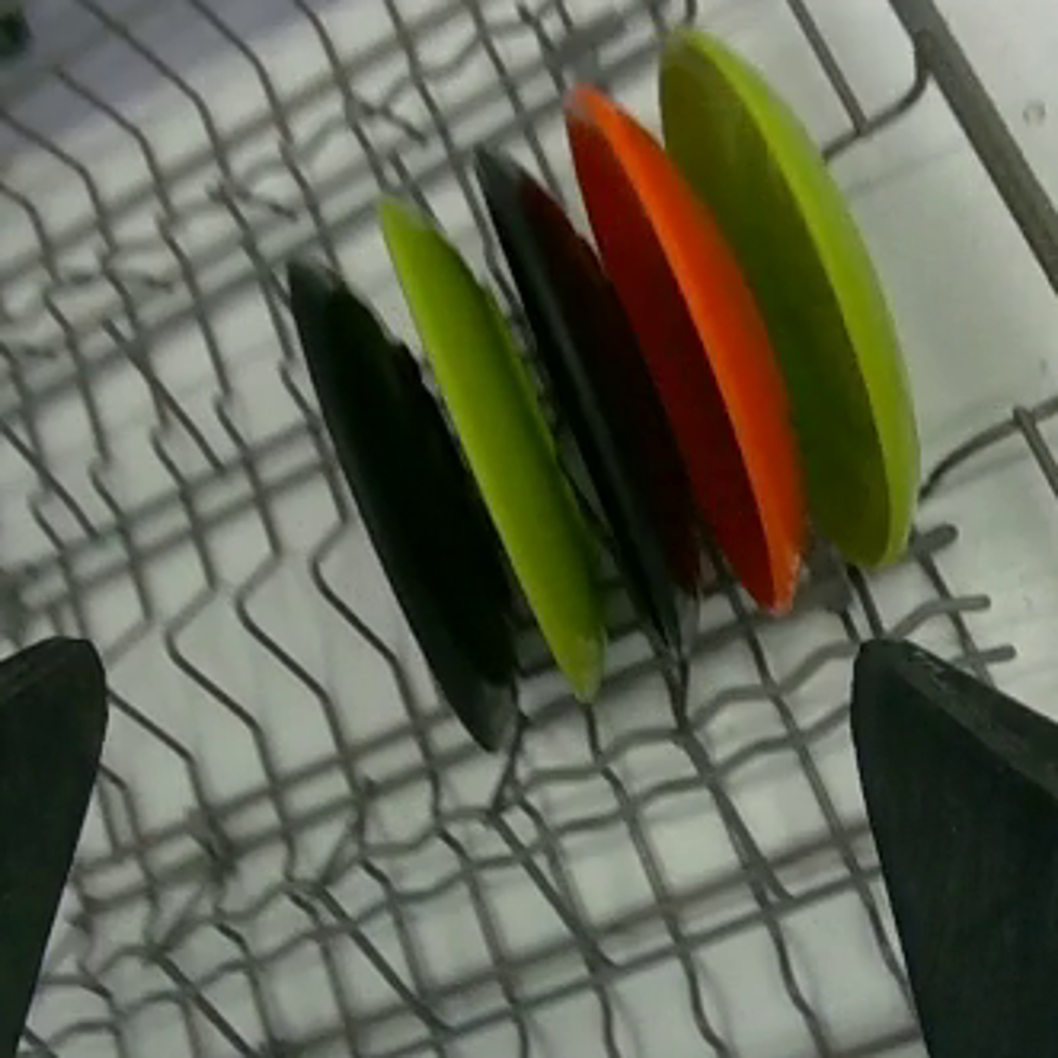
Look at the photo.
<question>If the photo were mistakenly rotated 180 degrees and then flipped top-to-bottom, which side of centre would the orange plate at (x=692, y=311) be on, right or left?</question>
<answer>left</answer>
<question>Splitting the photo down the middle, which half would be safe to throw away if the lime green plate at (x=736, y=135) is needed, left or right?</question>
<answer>left</answer>
